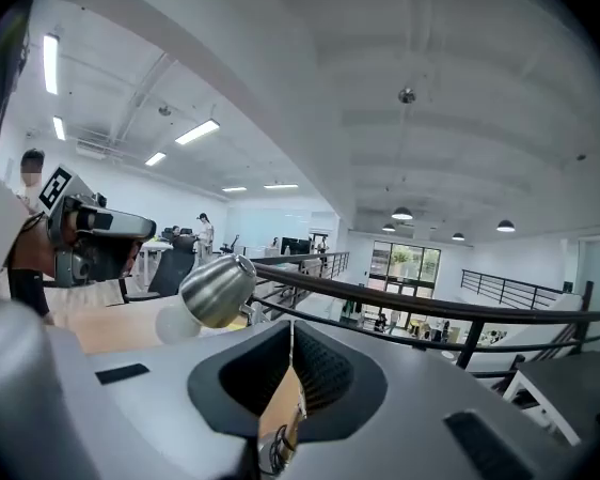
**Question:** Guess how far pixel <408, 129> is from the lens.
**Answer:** 2.57m

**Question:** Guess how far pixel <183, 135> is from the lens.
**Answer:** 2.30m

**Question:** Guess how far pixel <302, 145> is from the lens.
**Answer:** 1.69m

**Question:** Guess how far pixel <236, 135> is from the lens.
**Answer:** 3.63m

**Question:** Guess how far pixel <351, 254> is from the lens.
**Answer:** 7.75m

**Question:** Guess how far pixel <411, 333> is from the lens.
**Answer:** 6.52m

